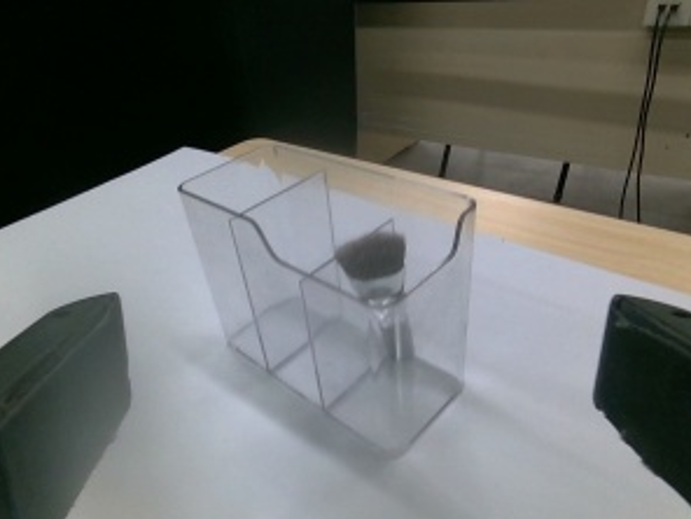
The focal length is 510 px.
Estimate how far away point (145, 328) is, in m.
0.319
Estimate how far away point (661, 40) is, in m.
1.083
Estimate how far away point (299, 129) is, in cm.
118.3
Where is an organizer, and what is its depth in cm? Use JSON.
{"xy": [356, 340], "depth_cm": 19.1}
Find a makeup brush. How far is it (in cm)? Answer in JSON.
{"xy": [370, 258], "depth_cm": 15.0}
